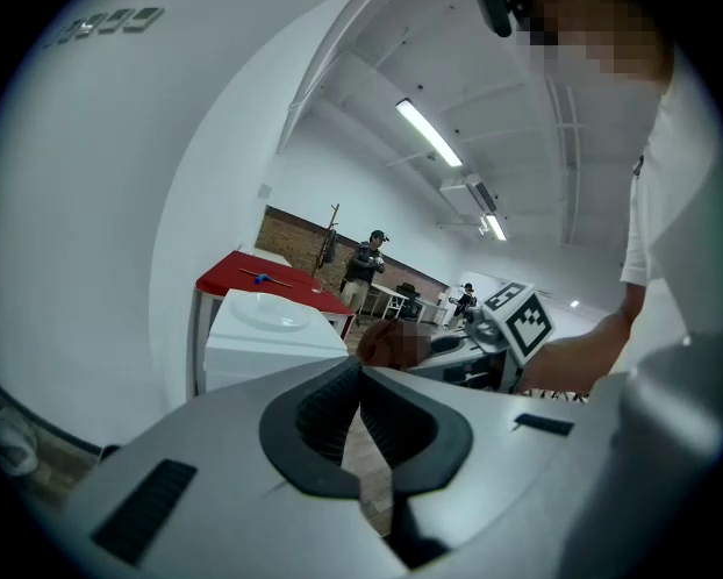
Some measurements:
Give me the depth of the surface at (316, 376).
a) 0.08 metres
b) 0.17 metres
a) 0.08 metres
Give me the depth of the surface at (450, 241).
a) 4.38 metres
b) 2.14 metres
a) 4.38 metres
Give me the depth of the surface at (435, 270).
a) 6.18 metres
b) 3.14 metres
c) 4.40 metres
c) 4.40 metres
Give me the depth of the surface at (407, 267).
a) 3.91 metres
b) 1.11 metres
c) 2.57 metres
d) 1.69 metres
a) 3.91 metres
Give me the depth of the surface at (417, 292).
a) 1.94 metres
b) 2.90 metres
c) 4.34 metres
c) 4.34 metres
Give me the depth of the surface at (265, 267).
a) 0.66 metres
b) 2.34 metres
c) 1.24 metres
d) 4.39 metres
c) 1.24 metres
